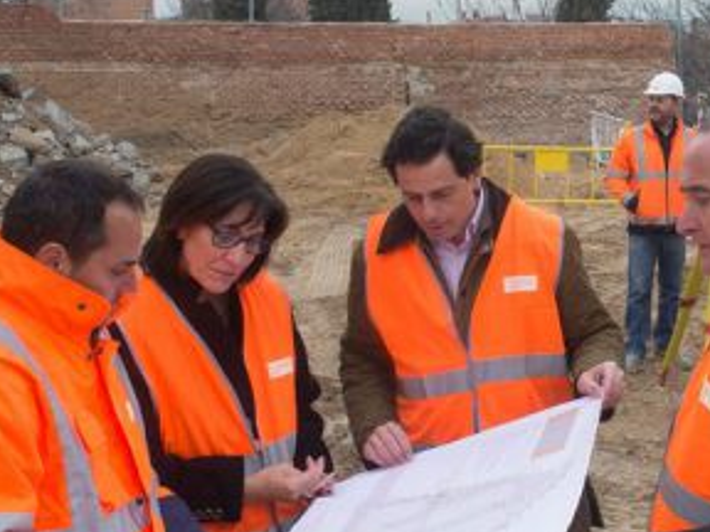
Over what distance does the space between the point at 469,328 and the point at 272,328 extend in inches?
20.1

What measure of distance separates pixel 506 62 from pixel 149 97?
269 inches

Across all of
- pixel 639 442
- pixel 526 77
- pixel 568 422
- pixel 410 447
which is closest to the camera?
pixel 568 422

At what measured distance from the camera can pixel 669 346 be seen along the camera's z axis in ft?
29.2

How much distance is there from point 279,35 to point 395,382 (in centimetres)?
2416

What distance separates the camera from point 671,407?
8248 millimetres

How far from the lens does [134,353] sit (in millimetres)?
3187

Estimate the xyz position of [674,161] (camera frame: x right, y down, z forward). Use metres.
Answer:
(1.99, -0.65, 8.81)

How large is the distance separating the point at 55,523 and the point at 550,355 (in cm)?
152

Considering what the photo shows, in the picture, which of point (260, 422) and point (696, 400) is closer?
point (696, 400)

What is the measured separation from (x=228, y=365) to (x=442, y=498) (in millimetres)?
661

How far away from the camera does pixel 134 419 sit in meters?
2.67

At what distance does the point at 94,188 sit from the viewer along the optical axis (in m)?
2.56

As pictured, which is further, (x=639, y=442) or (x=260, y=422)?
(x=639, y=442)

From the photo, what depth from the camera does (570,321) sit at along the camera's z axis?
3636 millimetres

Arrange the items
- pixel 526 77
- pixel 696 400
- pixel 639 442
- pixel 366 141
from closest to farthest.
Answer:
pixel 696 400 → pixel 639 442 → pixel 366 141 → pixel 526 77

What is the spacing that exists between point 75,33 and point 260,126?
370cm

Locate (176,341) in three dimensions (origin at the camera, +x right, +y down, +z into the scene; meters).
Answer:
(-0.38, 0.16, 3.21)

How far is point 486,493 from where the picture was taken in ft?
8.99

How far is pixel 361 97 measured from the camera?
2755cm

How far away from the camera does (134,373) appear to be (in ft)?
10.4

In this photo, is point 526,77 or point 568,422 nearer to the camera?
point 568,422

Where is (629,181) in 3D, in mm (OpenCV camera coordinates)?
(1727, -535, 8906)
